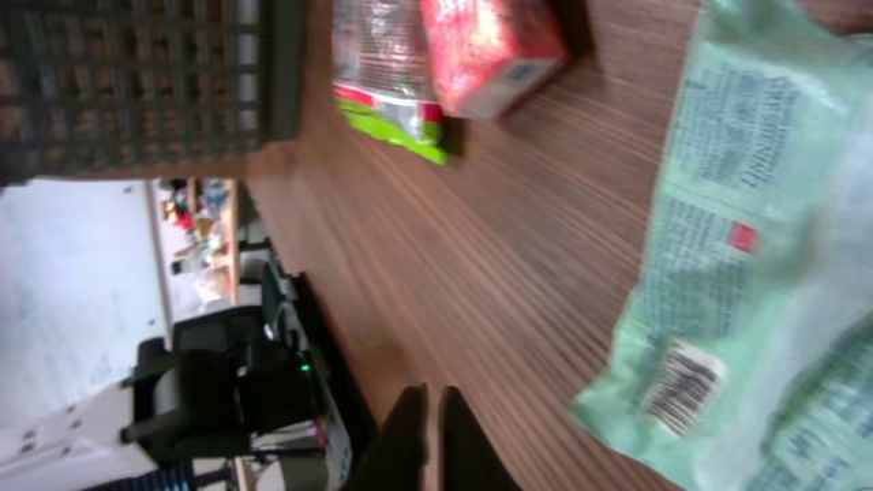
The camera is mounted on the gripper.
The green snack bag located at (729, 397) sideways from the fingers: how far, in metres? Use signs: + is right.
+0.070
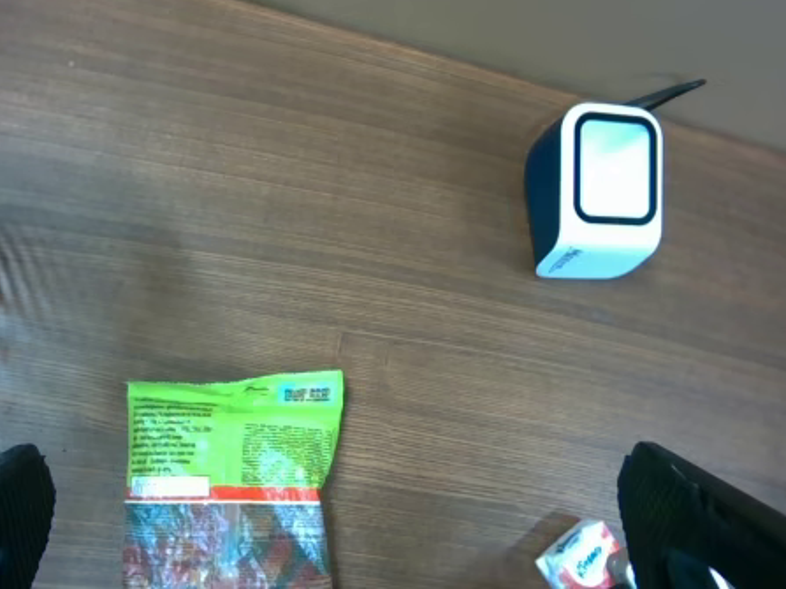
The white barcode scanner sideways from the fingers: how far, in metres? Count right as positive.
+0.194
